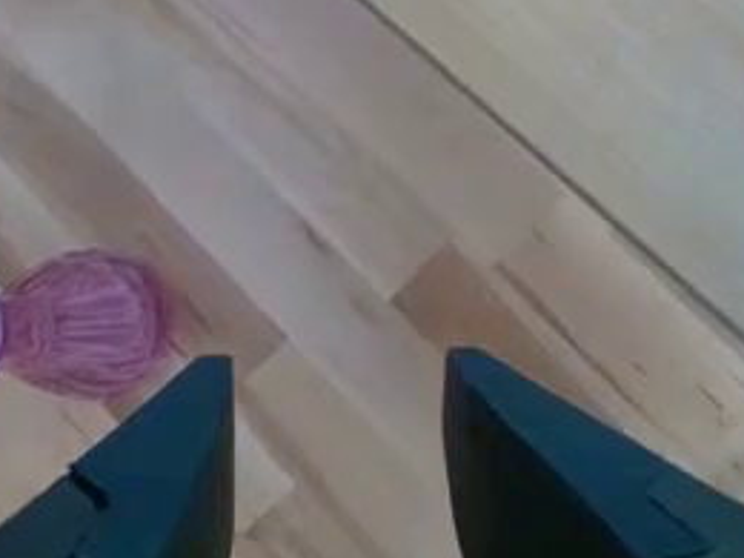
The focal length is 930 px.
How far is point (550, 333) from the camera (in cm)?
40.8
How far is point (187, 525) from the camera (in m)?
0.069
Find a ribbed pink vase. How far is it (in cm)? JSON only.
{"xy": [72, 330], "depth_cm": 36.1}
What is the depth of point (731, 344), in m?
0.393
